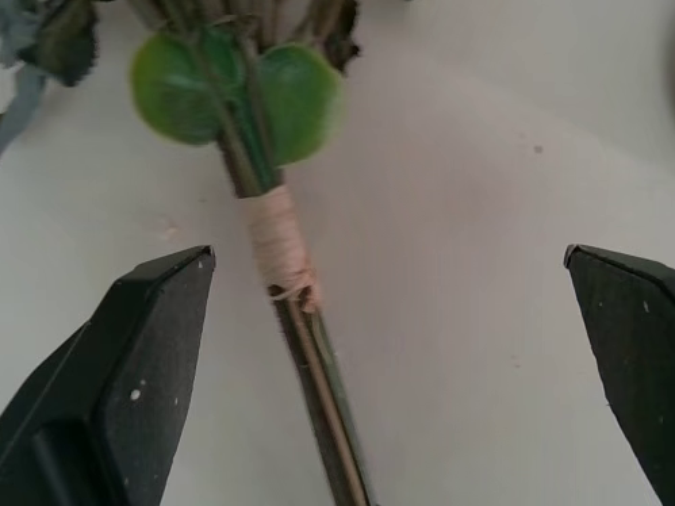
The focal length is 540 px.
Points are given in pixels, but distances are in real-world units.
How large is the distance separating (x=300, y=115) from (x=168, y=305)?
6.9 centimetres

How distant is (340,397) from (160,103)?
85 mm

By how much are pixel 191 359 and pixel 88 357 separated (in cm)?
2.6

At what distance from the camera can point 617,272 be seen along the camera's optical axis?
85 mm

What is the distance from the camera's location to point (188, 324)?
0.088 meters

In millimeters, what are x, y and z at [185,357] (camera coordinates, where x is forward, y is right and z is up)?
(87, -24, -17)

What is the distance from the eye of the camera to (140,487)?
6.8 cm

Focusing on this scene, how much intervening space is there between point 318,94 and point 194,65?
0.030m

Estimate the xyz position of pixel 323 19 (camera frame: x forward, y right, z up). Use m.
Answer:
(0.144, -0.004, 0.064)

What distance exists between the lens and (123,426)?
0.208 ft

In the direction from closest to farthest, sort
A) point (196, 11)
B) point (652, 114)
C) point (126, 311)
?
1. point (126, 311)
2. point (196, 11)
3. point (652, 114)

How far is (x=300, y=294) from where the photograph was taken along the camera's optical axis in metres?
0.135

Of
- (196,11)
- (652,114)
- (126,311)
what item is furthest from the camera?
(652,114)

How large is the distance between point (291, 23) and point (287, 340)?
82mm

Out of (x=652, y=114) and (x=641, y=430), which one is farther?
(x=652, y=114)

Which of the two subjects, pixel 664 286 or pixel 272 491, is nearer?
pixel 664 286

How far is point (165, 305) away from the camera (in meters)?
0.077

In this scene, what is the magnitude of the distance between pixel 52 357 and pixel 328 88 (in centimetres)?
9.1

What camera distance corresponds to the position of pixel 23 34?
13.8 centimetres

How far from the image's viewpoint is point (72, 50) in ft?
0.458

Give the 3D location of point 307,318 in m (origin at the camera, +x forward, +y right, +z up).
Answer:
(0.135, -0.007, -0.016)

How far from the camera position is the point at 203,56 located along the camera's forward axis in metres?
0.123

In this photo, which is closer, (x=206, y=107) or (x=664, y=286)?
(x=664, y=286)
